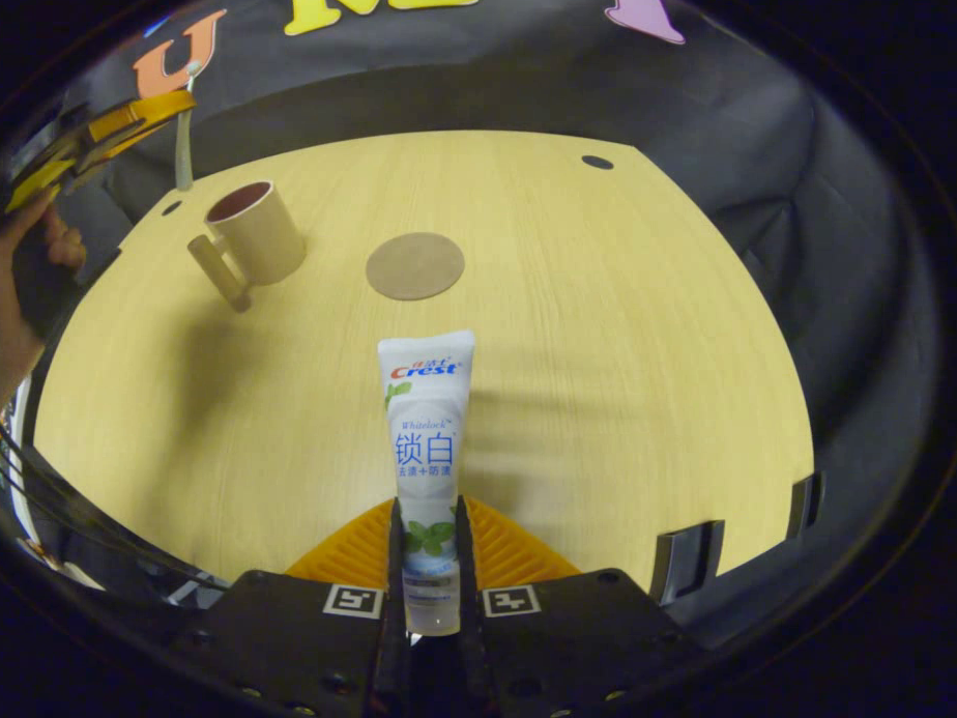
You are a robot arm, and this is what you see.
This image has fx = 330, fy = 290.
Q1. To place the cup at the coaster at column 414, row 265, which direction across the image would it travel, left or right?
A1. right

Q2. In the wrist camera image, which vertical direction is the coaster at column 414, row 265 from the toothpaste? Reply with down or up.
A2. up

Q3. Taking the cup as reference, does the toothpaste lie to the right or left of it in the picture?
A3. right

Q4. Is the measured width of the coaster at column 414, row 265 below 0.2 m? (Y/N)
A4. Y

